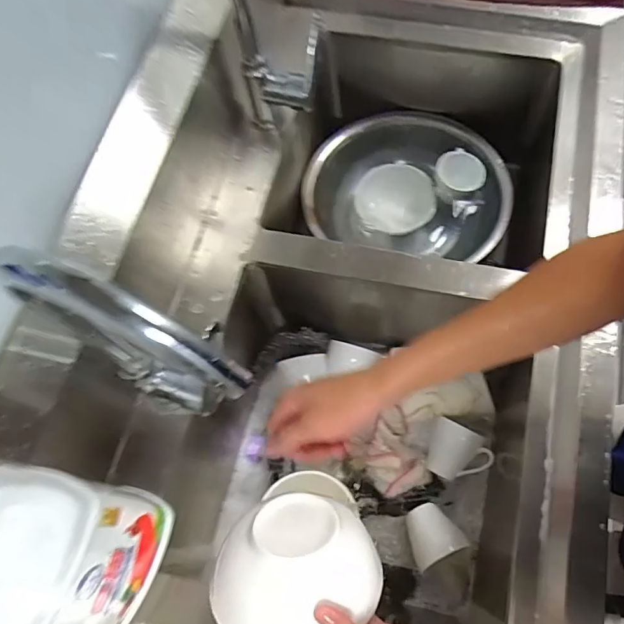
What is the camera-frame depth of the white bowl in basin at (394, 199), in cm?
84.3
